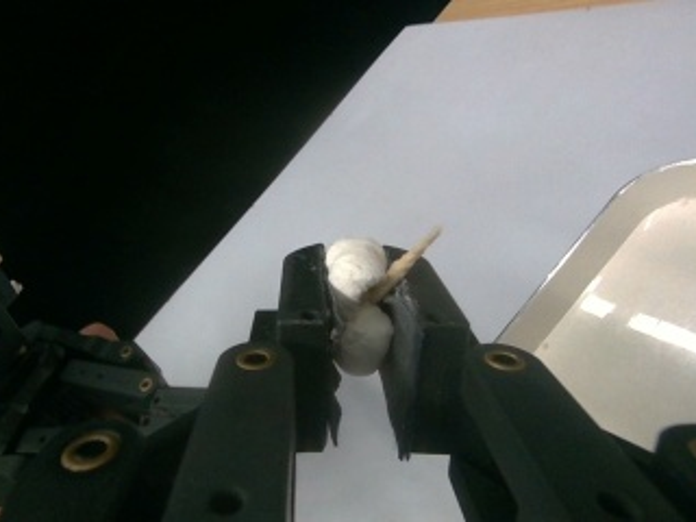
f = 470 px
estimated depth of the spot at pixel (405,490) - 22cm
range to the spot at pixel (336,179) - 41cm
true distance the spot at pixel (507,116) to the spot at pixel (31,59) - 86cm
camera-to-spot at pixel (507,116) distance - 33cm
